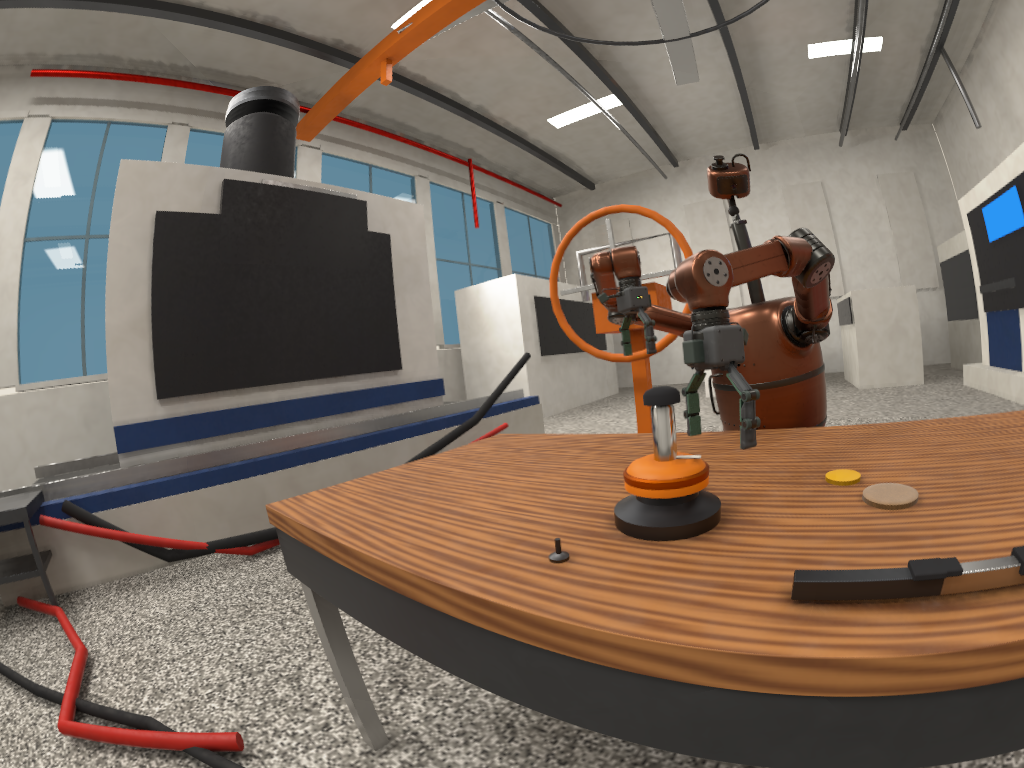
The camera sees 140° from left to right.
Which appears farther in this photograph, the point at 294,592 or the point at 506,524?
the point at 294,592

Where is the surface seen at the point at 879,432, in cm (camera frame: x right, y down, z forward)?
(92.4, 12.2, 76.1)

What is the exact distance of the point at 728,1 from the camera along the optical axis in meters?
4.03

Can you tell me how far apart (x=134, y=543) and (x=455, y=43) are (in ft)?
25.34

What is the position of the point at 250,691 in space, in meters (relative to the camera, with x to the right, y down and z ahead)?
(-1.014, 1.192, 1.084)

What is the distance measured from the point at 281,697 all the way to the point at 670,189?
13.33 metres

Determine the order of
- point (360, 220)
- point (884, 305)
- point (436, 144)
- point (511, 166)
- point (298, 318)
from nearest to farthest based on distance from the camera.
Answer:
point (298, 318), point (360, 220), point (884, 305), point (436, 144), point (511, 166)

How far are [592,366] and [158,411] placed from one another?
8.95 metres

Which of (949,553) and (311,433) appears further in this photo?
(311,433)

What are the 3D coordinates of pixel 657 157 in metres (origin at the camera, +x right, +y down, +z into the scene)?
(4.183, -6.512, 10.319)

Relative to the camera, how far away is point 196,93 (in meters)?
4.28

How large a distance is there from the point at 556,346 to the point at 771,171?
26.859 ft

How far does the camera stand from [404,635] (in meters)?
0.57

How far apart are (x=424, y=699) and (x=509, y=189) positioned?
12.04 m

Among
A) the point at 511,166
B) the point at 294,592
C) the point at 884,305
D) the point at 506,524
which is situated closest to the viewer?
the point at 506,524

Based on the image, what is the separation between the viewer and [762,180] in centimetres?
928.7

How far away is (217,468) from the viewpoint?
2.58m

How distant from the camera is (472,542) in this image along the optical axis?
61.4 centimetres

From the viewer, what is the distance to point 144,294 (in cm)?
228.8

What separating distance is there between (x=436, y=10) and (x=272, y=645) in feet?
19.58

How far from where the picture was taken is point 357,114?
6888 millimetres

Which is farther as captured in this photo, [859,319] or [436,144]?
[436,144]

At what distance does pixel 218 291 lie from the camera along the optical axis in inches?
108.77
